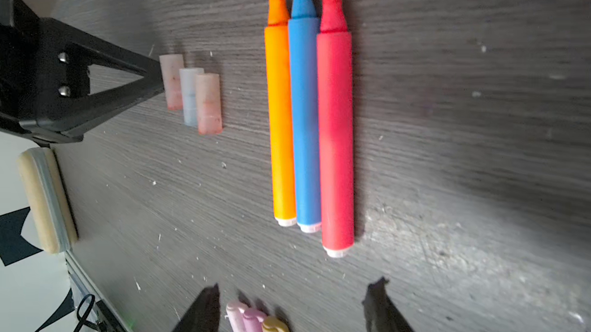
Report the horizontal and vertical correction that brings the gripper in line with the pink pen near (254, 316).

2.7 cm left, 11.3 cm down

Do you know how far the fingertips are from the blue pen near (305, 21)?

10.2 cm

Which is closer to your fingertips, the red pen near (334, 36) or the orange pen near (278, 12)?

the red pen

